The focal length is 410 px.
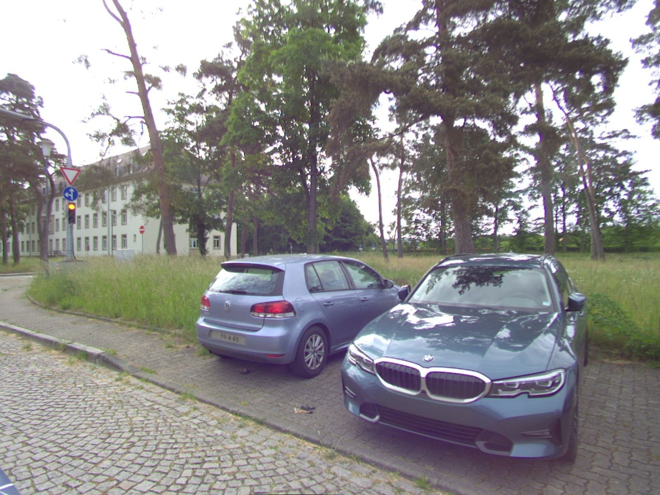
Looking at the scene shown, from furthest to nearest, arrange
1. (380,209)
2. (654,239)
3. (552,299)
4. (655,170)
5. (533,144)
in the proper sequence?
(654,239), (655,170), (380,209), (533,144), (552,299)

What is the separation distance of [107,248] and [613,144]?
65.5 metres

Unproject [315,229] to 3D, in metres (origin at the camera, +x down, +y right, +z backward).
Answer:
(-1.06, -0.90, -24.33)

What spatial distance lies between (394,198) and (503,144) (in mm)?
45510

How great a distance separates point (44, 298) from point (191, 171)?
20.3 m

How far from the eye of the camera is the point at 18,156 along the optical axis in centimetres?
2978

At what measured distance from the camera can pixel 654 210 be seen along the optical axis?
275 ft

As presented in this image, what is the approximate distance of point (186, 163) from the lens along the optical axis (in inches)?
1221

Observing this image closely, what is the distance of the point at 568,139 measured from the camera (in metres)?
11.4

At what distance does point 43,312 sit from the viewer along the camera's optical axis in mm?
10079

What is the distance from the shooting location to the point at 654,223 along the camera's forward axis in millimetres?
84204

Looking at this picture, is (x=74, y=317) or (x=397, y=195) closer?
(x=74, y=317)

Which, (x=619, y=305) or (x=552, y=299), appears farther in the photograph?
(x=619, y=305)

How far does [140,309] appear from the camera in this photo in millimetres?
7714

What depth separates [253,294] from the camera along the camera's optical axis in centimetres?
478

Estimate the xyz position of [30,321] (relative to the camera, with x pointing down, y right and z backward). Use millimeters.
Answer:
(1601, -6638, -8641)

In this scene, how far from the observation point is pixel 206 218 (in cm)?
2947

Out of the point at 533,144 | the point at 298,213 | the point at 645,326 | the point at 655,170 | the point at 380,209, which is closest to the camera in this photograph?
the point at 645,326

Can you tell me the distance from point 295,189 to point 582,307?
83.2 feet

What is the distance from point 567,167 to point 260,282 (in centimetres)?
5177

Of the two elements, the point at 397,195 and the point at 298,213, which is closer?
the point at 298,213

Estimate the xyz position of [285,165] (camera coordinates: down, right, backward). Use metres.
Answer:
(-4.66, -2.63, -23.83)

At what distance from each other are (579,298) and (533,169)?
8.59 m
